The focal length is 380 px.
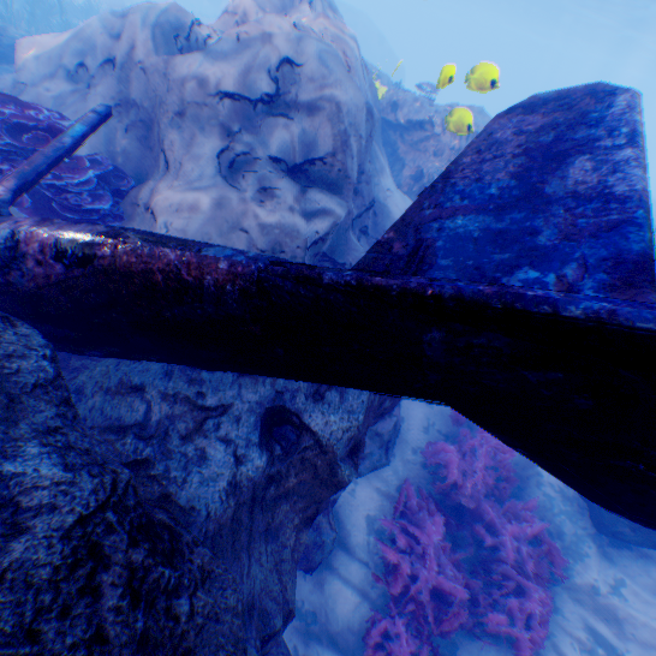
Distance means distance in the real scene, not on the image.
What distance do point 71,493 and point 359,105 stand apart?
20.1 feet

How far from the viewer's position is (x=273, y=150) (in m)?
5.71

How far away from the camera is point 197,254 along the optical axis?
1913 millimetres

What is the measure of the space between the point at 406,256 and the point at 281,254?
326cm

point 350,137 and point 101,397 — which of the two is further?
point 350,137

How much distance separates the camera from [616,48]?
47803 mm

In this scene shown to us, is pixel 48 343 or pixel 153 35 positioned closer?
pixel 48 343

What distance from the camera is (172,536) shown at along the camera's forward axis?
94.9 inches

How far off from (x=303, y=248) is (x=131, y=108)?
4169 millimetres

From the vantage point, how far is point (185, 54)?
19.2 ft

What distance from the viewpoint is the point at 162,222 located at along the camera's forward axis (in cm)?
506

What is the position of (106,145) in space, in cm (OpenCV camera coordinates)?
(-382, -313, 638)

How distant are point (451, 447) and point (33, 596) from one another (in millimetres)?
6647

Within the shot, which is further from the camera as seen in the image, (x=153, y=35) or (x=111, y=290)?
(x=153, y=35)

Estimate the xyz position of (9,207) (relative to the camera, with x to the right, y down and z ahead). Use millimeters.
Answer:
(-2955, -1119, 3395)

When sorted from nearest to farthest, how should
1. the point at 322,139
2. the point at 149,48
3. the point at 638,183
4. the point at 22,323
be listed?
1. the point at 638,183
2. the point at 22,323
3. the point at 322,139
4. the point at 149,48

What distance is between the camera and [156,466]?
3014mm

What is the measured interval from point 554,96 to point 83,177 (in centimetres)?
537

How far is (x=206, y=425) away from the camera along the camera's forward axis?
131 inches

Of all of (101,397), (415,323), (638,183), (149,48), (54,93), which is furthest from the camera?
(54,93)

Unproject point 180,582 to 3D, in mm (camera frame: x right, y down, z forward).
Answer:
(-861, 1479, 2218)

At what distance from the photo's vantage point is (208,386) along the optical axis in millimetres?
3530

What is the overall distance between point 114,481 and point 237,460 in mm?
1226
